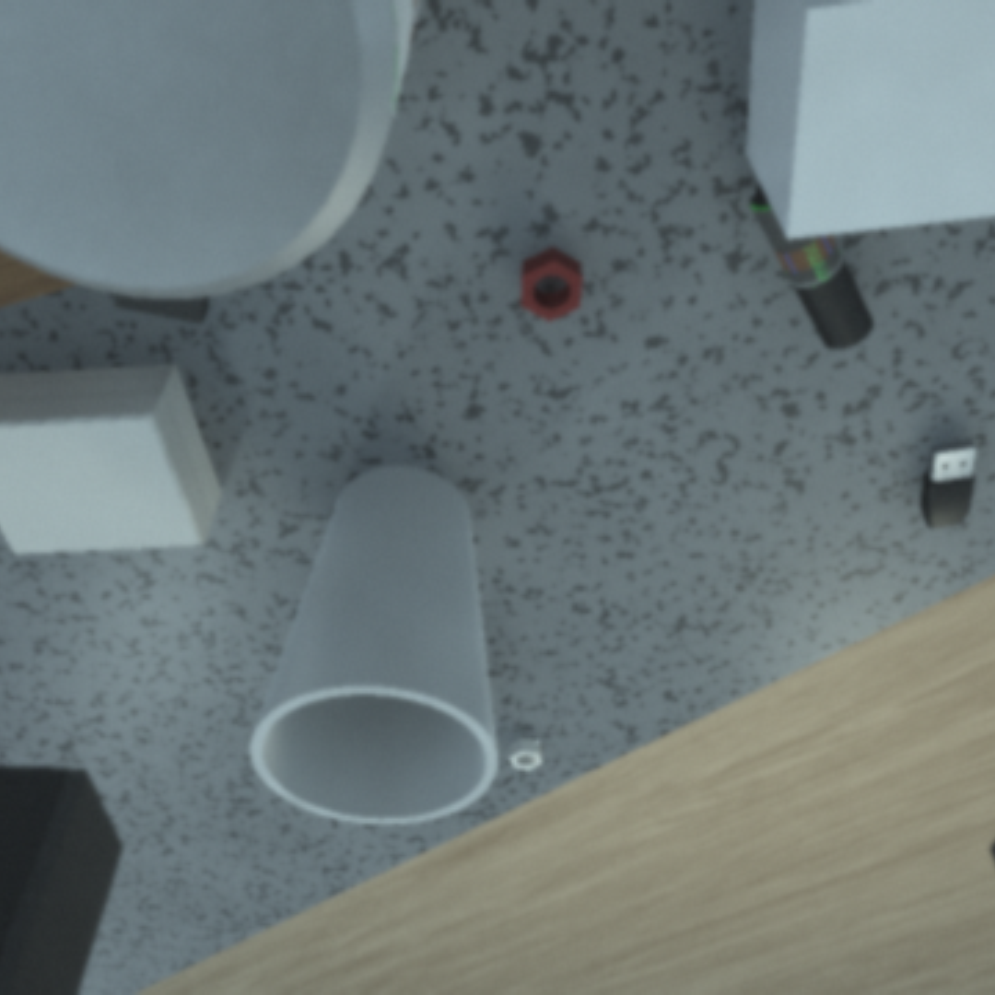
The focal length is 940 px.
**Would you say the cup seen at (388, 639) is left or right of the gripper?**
left

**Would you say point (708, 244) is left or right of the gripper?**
right

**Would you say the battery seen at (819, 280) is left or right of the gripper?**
right

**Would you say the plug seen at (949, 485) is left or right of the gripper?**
right

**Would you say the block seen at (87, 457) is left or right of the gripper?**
left

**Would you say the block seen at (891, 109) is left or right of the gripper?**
right

